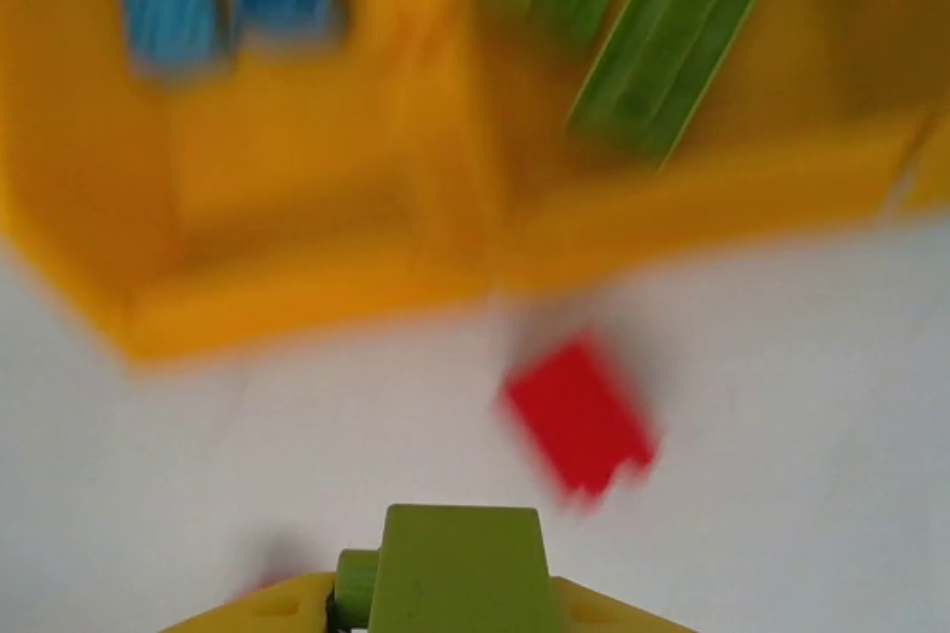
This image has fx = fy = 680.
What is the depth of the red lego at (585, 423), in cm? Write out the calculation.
Actual size ≈ 4.0 cm
Endpoints: (544, 359), (617, 472)
Apparent size = √((617 - 544)² + (472 - 359)²) = 135 px
Distance from the camera = focal length · actual size / apparent size = 680 · 4.0 / 135 = 20.1 cm
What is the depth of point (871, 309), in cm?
20.0
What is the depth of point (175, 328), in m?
0.208
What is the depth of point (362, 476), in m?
0.236
